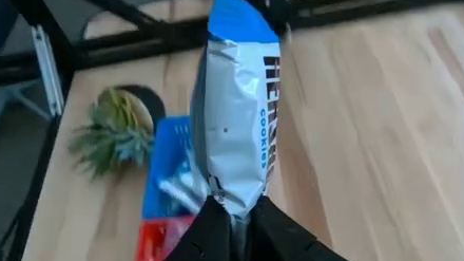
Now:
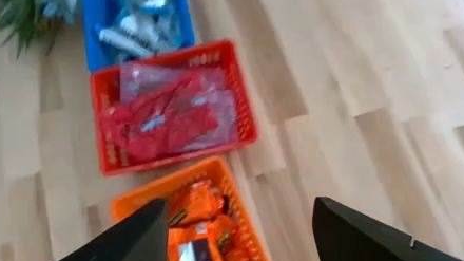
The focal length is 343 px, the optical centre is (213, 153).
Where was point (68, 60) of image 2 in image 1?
[130, 190]
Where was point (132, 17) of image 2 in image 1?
[190, 174]
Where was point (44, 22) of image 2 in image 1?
[118, 162]
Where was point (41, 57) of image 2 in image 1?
[109, 187]
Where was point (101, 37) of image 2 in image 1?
[160, 187]
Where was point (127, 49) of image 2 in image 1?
[180, 199]
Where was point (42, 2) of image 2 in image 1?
[120, 149]
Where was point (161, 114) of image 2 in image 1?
out of view
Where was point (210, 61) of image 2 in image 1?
hidden
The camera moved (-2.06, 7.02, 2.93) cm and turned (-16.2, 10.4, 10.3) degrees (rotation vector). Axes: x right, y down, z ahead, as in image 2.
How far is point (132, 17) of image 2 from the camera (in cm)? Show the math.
Match in image 1: (190, 174)
Lens distortion: small
Corrected for the turn = (190, 174) rotated by (16.2, -10.4, -10.3) degrees = (120, 85)
Parallax in y = 85 - 17 = 68 px
Pixels from centre = 85 - 153 = -68 px
Depth = (focal length × move down - pixels from centre × move ahead) / parallax = (343 × 7.02 - (-68) × 2.93) / 68 = (2407.86 - (-199.24)) / 68 = 2607.1 / 68 = 38.3 cm
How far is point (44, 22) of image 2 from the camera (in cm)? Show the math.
Match in image 1: (118, 162)
Lens distortion: small
Corrected for the turn = (118, 162) rotated by (16.2, -10.4, -10.3) degrees = (37, 85)
Parallax in y = 85 - 22 = 63 px
Pixels from centre = 85 - 153 = -68 px
Depth = (focal length × move down - pixels from centre × move ahead) / parallax = (343 × 7.02 - (-68) × 2.93) / 63 = (2407.86 - (-199.24)) / 63 = 2607.1 / 63 = 41.4 cm
